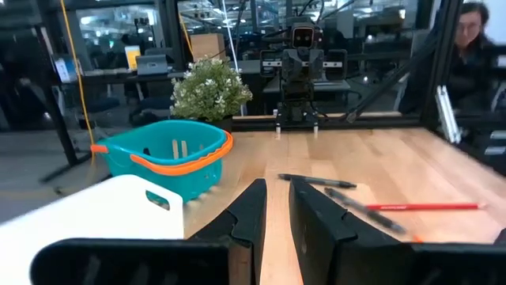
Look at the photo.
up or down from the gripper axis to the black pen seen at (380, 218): down
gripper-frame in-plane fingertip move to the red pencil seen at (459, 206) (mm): 291 to the right / 157 down
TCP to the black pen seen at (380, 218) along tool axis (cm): 20
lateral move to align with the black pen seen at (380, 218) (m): 0.16 to the right
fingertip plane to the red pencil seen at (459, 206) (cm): 23
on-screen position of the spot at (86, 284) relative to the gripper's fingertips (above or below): below
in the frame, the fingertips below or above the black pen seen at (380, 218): above
